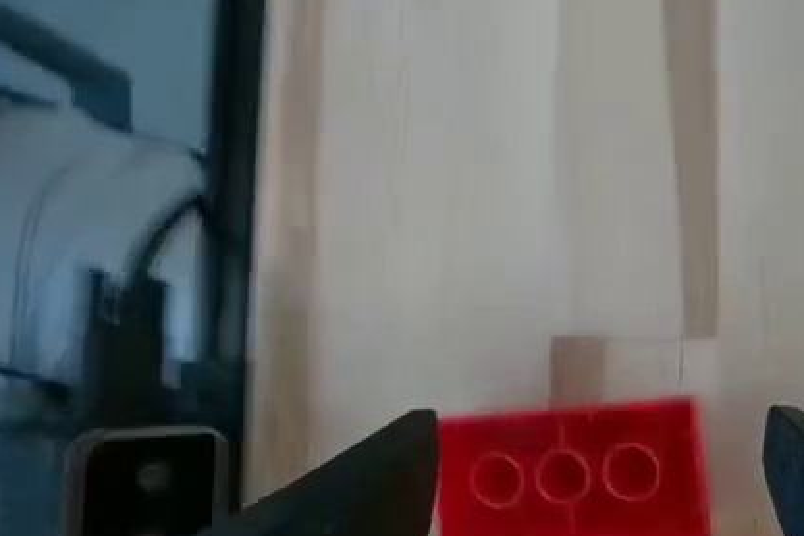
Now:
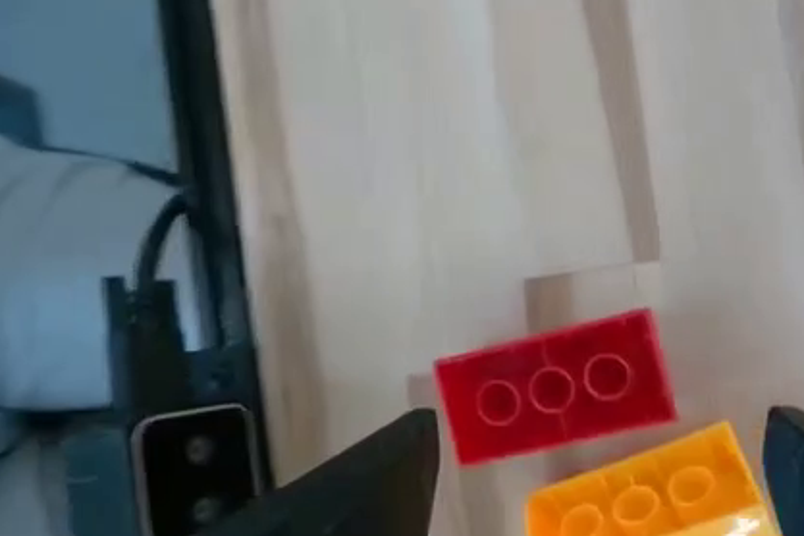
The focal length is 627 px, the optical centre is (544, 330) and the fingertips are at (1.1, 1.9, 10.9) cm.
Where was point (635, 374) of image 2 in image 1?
[666, 475]
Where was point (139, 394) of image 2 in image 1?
[99, 403]
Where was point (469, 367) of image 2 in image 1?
[471, 431]
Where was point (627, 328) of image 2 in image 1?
[664, 417]
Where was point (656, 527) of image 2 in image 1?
out of view
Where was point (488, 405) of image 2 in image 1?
[486, 482]
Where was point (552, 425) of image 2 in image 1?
[558, 519]
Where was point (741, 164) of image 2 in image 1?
out of view
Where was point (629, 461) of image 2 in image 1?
out of view
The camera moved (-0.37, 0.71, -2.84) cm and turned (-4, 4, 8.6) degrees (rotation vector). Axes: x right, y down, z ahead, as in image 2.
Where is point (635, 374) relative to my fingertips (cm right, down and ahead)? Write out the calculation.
Same point in image 1: (666, 475)
Lens distortion: small
Corrected for the turn = (666, 475) rotated by (4, -4, -8.6) degrees = (637, 412)
Parallax in y = 412 - 374 = 38 px
Pixels from centre = 412 - 330 = 82 px
Depth = (focal length × move down - pixels from centre × move ahead) / parallax = (627 × 0.71 - 82 × (-2.84)) / 38 = (445.17 - (-232.88)) / 38 = 678.05 / 38 = 17.8 cm
Right of the camera = (x - centre x) × depth / focal length = (635 - 544) × 17.8 / 627 = 2.6 cm
Down from the camera = (y - centre y) × depth / focal length = (374 - 330) × 17.8 / 627 = 1.2 cm
From the fingertips = (right, down, depth) - fingertips = (2.6, 1.2, 17.8) - (1.1, 1.9, 10.9) = (1.5, -0.7, 6.9) cm
Between the fingers? no
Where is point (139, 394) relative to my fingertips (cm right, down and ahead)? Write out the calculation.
Same point in image 1: (99, 403)
Lens distortion: small
Corrected for the turn = (99, 403) rotated by (4, -4, -8.6) degrees = (48, 434)
Parallax in x = 48 - 139 = -91 px
Pixels from centre = 48 - 544 = -496 px
Depth = (focal length × move right - pixels from centre × move ahead) / parallax = (627 × (-0.37) - (-496) × (-2.84)) / (-91) = (-231.99 - 1408.64) / (-91) = -1640.63 / (-91) = 18.0 cm
Right of the camera ≈ -11.8 cm
Down from the camera ≈ 1.9 cm
From the fingertips = (right, down, depth) - fingertips = (-11.8, 1.9, 18.0) - (1.1, 1.9, 10.9) = (-12.9, 0.0, 7.1) cm
Between the fingers? no
